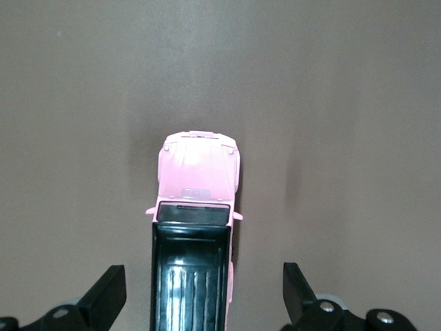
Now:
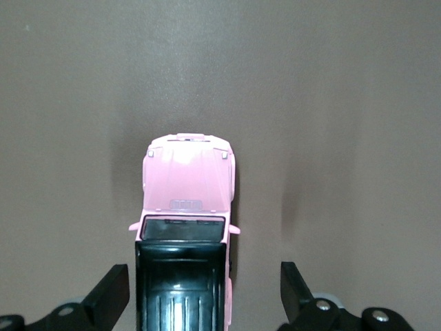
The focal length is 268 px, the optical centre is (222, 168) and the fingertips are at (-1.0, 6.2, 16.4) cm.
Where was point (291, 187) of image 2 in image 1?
[289, 181]
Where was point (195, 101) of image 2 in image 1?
[205, 102]
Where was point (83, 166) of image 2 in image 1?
[103, 158]
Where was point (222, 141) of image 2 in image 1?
[228, 138]
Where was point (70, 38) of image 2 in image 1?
[96, 43]
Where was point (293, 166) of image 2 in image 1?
[291, 163]
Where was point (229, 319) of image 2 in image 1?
[230, 297]
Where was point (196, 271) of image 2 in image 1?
[204, 249]
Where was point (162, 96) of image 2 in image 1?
[176, 98]
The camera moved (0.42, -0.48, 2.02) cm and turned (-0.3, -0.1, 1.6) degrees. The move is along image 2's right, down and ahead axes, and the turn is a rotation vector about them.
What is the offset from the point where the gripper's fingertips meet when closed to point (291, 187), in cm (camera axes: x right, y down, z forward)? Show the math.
Same point in image 1: (289, 181)
Lens distortion: small
With the camera's turn undone = (289, 181) rotated by (0.3, 0.1, -1.6) degrees = (290, 178)
Shift in y = 178 - 187 = -9 px, too small to triangulate
Depth ≈ 17.3 cm
Right of the camera = (x - centre x) · depth / focal length = (291 - 222) · 17.3 / 268 = 4.5 cm
Down from the camera = (y - centre y) · depth / focal length = (187 - 168) · 17.3 / 268 = 1.2 cm
From the fingertips = (right, down, depth) - fingertips = (4.5, 1.2, 17.3) - (-1.0, 6.2, 16.4) = (5.5, -5.0, 0.9) cm
Between the fingers? no
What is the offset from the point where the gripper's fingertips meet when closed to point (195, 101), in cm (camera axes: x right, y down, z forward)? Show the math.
Same point in image 1: (205, 102)
Lens distortion: small
With the camera's turn undone = (205, 102) rotated by (0.3, 0.1, -1.6) degrees = (204, 101)
Shift in x = 204 - 195 = 9 px, too small to triangulate
Depth ≈ 16.7 cm
Right of the camera = (x - centre x) · depth / focal length = (195 - 222) · 16.7 / 268 = -1.7 cm
Down from the camera = (y - centre y) · depth / focal length = (101 - 168) · 16.7 / 268 = -4.2 cm
From the fingertips = (right, down, depth) - fingertips = (-1.7, -4.2, 16.7) - (-1.0, 6.2, 16.4) = (-0.7, -10.4, 0.3) cm
Between the fingers? no
